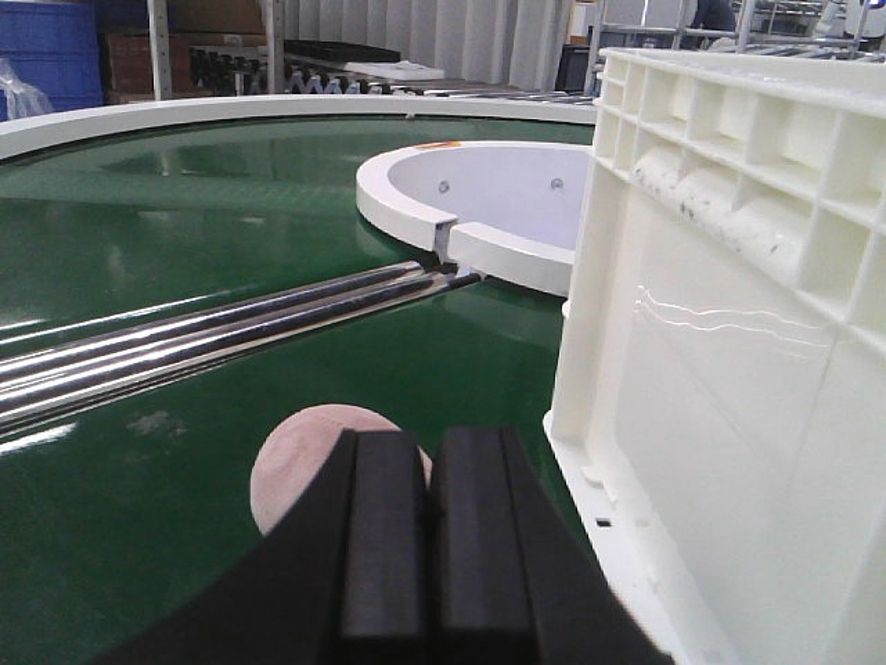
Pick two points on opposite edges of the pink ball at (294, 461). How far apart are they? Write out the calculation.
Actual size ≈ 6.6 cm
Edges: (250, 496), (364, 408)
Apparent size = √((364 − 250)² + (496 − 408)²) = 144 px
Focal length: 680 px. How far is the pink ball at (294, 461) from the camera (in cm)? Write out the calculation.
Distance = focal length × actual size ÷ apparent size = 680 × 6.6 ÷ 144 = 31.2 cm
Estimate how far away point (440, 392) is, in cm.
45.1
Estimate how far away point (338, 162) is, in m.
1.064
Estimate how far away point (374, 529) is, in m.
0.087
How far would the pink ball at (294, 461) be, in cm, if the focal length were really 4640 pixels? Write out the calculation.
Distance = focal length × actual size ÷ apparent size = 4640 × 6.6 ÷ 144 = 212.7 cm
